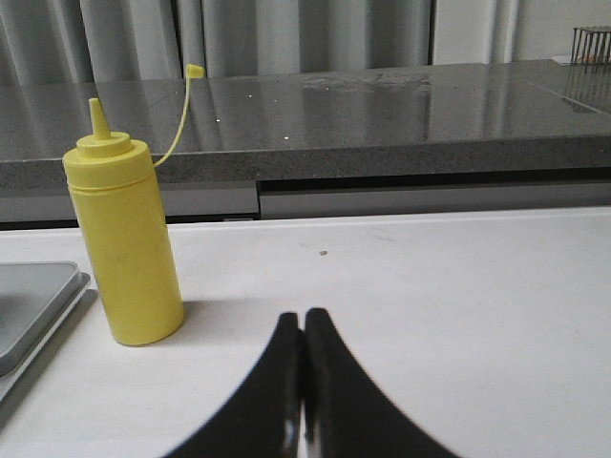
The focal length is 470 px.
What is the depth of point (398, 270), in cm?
47.9
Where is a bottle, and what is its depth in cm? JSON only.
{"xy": [113, 186], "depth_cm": 31.5}
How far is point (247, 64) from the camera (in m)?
1.171
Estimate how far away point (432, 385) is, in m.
0.338
